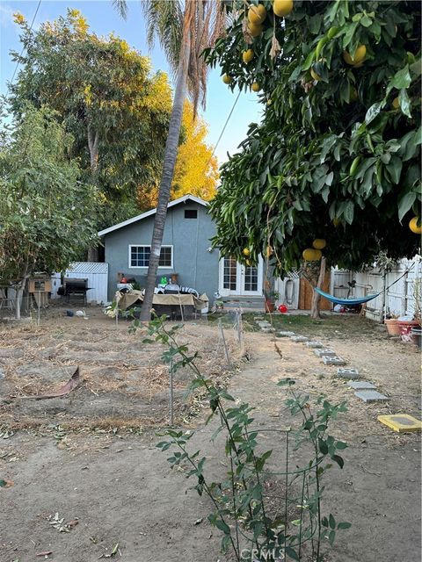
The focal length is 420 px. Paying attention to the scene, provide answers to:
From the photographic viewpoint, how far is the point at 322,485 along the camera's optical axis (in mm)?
3076

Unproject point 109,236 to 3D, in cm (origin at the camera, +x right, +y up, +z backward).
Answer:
(-365, 160, -1529)

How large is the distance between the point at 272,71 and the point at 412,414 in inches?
164

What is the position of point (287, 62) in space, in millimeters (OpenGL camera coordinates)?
(338, 959, -1865)

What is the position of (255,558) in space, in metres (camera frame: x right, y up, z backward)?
(0.21, -1.33, -2.03)

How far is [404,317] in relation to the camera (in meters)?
9.73

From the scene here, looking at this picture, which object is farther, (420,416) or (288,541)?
(420,416)

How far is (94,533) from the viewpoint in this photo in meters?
2.48

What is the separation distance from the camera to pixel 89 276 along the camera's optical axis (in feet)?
50.4

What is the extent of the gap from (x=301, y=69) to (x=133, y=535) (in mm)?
2540

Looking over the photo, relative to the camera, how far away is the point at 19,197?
9516 mm

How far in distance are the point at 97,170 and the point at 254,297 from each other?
8446 mm

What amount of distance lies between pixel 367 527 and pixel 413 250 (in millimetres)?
1690

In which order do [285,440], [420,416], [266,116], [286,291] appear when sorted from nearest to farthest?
[266,116] → [285,440] → [420,416] → [286,291]

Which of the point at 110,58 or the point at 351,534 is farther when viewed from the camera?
the point at 110,58

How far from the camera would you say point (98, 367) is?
6164 millimetres

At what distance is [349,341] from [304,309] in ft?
19.5

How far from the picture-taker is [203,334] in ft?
31.0

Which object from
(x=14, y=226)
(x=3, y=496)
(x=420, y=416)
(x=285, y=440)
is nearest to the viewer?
(x=3, y=496)

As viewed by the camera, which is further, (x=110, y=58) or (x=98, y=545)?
(x=110, y=58)

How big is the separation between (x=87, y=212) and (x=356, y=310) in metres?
9.15

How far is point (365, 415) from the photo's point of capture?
461cm

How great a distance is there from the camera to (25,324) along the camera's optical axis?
10.0 m
